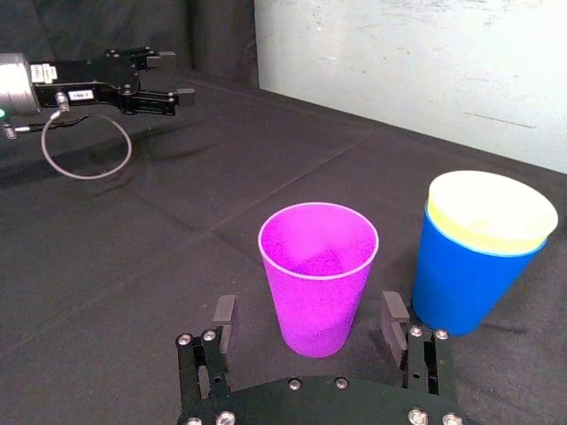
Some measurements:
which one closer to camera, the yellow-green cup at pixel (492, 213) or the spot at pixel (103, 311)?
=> The yellow-green cup at pixel (492, 213).
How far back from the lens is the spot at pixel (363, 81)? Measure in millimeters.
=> About 819 mm.
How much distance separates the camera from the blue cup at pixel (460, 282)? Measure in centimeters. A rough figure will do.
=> About 19 cm.
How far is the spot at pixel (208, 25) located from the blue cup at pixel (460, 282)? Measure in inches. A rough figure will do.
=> About 34 in.
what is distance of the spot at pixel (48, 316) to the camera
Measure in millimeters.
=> About 248 mm.
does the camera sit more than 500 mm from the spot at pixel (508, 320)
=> No.
